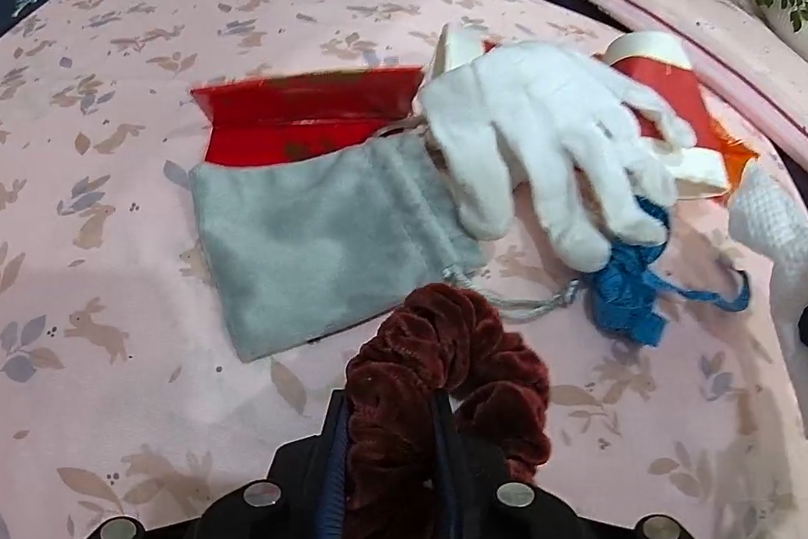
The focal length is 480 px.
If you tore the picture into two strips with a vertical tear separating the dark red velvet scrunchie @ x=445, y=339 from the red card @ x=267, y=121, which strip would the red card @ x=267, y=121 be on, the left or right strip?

left

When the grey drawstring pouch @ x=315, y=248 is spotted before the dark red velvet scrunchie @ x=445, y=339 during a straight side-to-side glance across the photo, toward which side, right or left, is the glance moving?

right

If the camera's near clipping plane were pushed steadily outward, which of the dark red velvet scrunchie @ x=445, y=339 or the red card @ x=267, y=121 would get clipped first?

the dark red velvet scrunchie

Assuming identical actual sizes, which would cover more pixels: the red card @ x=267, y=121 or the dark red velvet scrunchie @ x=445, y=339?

the dark red velvet scrunchie

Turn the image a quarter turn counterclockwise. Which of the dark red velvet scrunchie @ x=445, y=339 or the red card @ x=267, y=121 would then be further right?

the dark red velvet scrunchie

